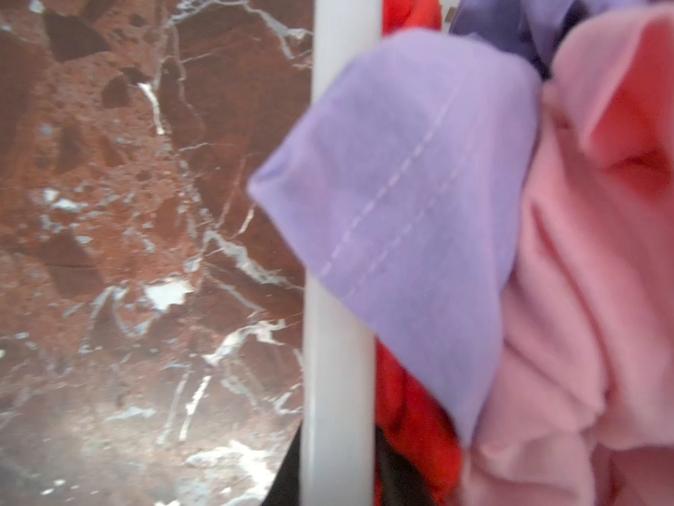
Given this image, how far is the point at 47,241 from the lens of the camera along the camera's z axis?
0.14 metres

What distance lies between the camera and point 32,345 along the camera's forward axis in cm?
13.9

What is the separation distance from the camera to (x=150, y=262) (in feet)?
0.48

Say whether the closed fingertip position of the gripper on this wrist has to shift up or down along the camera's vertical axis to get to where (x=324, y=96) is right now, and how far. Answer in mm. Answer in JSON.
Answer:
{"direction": "up", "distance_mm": 78}

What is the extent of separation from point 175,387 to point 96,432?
1.55 inches

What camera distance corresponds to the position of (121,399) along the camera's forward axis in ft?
0.47

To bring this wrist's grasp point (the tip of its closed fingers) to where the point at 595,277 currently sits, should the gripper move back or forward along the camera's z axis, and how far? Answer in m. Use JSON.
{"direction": "back", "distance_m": 0.028}

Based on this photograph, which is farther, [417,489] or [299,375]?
[299,375]

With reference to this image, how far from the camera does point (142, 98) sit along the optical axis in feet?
0.50

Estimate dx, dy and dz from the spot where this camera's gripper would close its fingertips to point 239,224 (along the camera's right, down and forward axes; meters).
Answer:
(-0.054, -0.065, 0.060)

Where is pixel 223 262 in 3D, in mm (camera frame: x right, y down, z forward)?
(-60, 5, 152)

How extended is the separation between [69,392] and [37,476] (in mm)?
37

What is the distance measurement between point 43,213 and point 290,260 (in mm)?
121

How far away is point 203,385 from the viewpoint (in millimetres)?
147

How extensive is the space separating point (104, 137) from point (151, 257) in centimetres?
6.2

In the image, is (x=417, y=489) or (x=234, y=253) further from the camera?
(x=234, y=253)

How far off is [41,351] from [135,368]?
42 millimetres

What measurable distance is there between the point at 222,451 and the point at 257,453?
1.7 centimetres

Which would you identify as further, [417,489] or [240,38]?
[240,38]

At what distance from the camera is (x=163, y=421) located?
14.4cm

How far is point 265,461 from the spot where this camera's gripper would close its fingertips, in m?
0.08

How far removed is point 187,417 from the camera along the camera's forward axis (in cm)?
14.5

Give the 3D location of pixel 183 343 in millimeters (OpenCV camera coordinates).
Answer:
(-78, 43, 147)

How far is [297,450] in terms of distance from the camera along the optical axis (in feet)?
0.23

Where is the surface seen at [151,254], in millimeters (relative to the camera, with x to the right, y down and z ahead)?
(-94, 0, 148)
